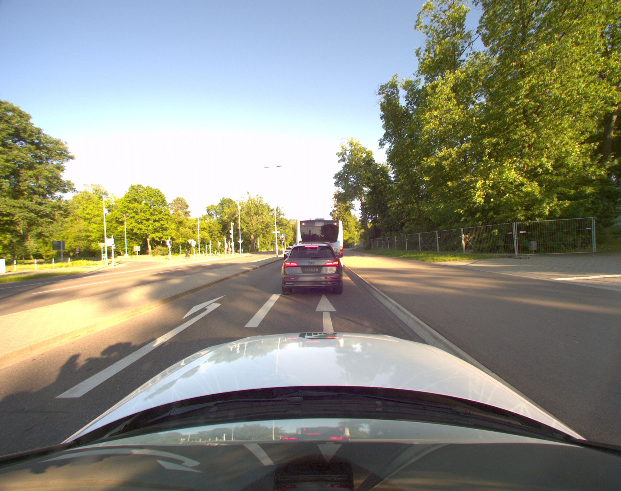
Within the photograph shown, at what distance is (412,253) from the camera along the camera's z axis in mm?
20974

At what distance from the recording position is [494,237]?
15336 mm

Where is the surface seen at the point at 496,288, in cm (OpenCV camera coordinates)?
(474, 114, 608)

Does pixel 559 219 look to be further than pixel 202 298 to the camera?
Yes

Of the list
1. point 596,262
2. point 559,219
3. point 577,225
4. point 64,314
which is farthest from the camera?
point 577,225

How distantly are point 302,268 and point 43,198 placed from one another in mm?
37722

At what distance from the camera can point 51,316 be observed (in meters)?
4.86

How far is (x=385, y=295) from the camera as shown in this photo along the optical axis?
619cm

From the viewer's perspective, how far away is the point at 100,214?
7018cm

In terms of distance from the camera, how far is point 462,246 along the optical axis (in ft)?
57.5

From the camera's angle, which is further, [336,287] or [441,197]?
[441,197]

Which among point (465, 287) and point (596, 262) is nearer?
point (465, 287)

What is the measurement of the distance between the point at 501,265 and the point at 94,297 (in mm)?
15516

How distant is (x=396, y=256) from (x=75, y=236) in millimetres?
93531

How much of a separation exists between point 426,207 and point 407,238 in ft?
28.6

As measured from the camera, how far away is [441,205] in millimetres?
18400

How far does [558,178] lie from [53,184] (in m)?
49.8

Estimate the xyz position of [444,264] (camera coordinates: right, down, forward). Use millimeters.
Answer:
(7011, 1064, 12610)

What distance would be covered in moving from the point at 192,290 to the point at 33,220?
124 feet

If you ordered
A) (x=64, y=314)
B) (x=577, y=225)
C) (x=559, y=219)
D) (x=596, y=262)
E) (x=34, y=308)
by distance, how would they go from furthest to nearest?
1. (x=577, y=225)
2. (x=559, y=219)
3. (x=596, y=262)
4. (x=34, y=308)
5. (x=64, y=314)

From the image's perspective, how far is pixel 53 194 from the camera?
27.0 m

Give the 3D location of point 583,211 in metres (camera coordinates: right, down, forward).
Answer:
(16.43, -1.99, 14.23)

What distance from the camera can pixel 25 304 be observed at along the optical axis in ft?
21.9
